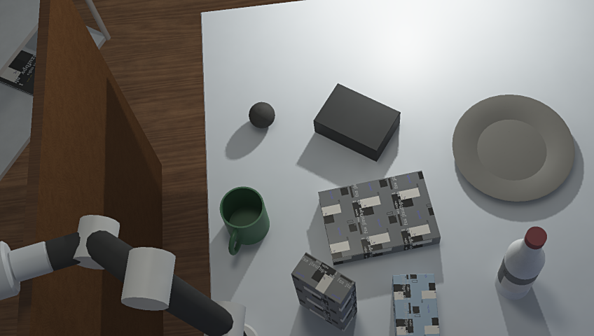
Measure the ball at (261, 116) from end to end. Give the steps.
Actual size: about 4.8 cm
Opposite edges: (261, 102), (261, 127)
Size in the image = 127 - 102 = 25 px
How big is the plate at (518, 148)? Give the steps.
Actual size: about 21.8 cm
Opposite edges: (452, 148), (574, 148)
Size in the image = 574 - 452 = 122 px
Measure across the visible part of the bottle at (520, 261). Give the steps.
Actual size: about 5.7 cm
Opposite edges: (505, 254), (540, 271)
Size in the image = sqrt((540 - 505)^2 + (271 - 254)^2) = 39 px
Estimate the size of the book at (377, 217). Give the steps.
Actual size: about 19.1 cm
Opposite edges: (325, 228), (431, 206)
Size in the image = sqrt((431 - 325)^2 + (228 - 206)^2) = 108 px
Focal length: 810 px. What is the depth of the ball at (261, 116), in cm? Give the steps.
Distance from the camera = focal length * actual size / size in the image = 810 * 4.8 / 25 = 155.5 cm
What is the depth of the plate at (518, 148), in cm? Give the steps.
Distance from the camera = focal length * actual size / size in the image = 810 * 21.8 / 122 = 144.7 cm
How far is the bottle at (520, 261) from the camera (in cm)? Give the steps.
Distance from the camera = focal length * actual size / size in the image = 810 * 5.7 / 39 = 118.4 cm
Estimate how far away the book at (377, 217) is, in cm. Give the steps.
Distance from the camera = focal length * actual size / size in the image = 810 * 19.1 / 108 = 143.3 cm
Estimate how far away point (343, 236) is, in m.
1.43
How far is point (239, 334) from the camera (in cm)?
122.7
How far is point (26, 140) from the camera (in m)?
2.40
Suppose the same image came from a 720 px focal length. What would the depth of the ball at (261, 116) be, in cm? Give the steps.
Distance from the camera = focal length * actual size / size in the image = 720 * 4.8 / 25 = 138.2 cm
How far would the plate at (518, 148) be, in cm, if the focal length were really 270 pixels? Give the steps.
Distance from the camera = focal length * actual size / size in the image = 270 * 21.8 / 122 = 48.2 cm
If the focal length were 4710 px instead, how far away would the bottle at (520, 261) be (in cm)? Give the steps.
Distance from the camera = focal length * actual size / size in the image = 4710 * 5.7 / 39 = 688.4 cm
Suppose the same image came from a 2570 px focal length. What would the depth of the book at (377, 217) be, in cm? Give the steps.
Distance from the camera = focal length * actual size / size in the image = 2570 * 19.1 / 108 = 454.5 cm
